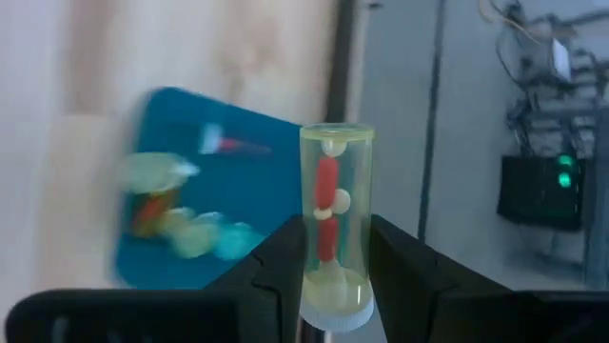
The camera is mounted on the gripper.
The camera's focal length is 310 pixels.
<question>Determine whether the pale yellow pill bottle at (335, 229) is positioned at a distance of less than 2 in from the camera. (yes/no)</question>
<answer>No.</answer>
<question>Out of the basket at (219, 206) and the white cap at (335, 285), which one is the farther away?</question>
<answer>basket</answer>
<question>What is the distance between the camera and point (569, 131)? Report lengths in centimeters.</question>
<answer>228.3</answer>
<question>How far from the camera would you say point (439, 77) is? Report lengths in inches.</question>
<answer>71.5</answer>
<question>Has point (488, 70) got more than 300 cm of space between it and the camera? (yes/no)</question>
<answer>No.</answer>
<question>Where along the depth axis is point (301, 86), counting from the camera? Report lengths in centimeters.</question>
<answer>31.7</answer>
